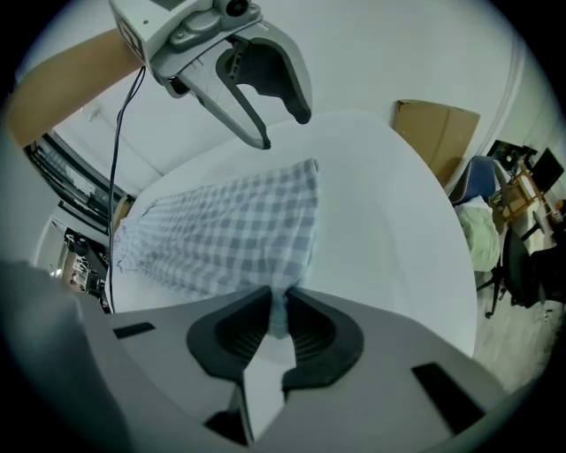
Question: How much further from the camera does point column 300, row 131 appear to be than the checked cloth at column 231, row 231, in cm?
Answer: 8.0 cm

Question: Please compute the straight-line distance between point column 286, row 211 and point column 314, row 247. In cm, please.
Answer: 4.9 cm

